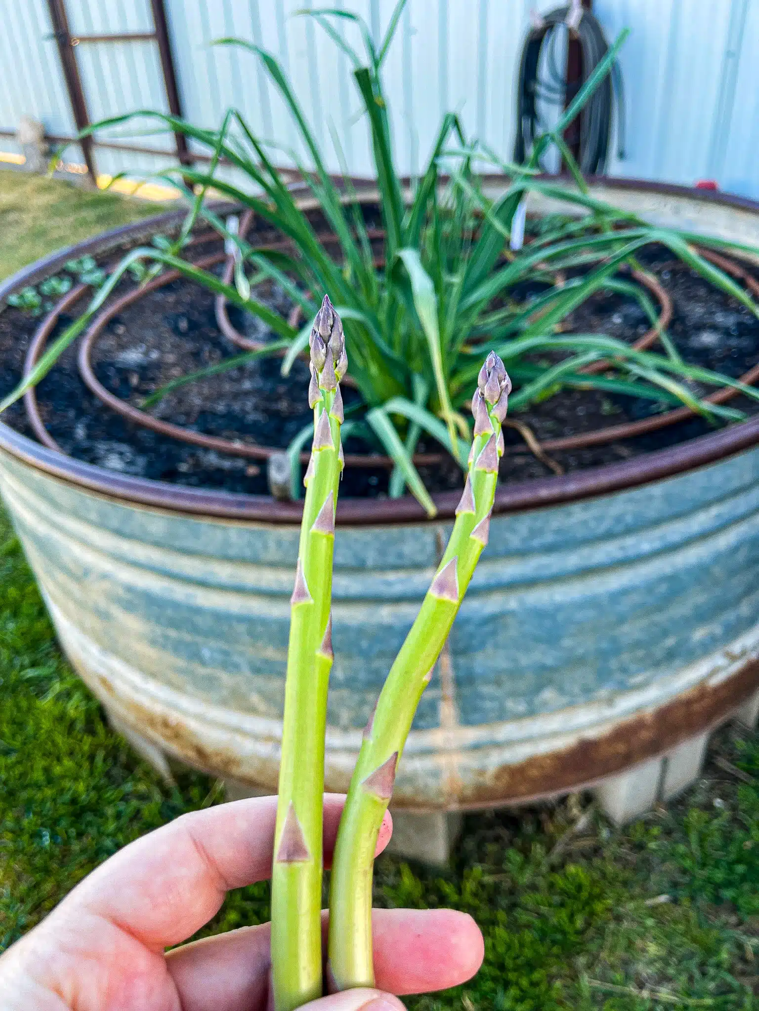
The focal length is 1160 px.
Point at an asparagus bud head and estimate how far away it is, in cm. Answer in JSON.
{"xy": [493, 387], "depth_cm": 25.9}
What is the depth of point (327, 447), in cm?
24.7
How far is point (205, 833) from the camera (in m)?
0.351
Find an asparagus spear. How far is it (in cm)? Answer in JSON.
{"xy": [409, 690], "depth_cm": 25.1}
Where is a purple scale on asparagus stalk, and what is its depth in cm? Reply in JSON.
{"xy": [291, 840], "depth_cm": 25.7}
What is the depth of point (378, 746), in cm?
25.4
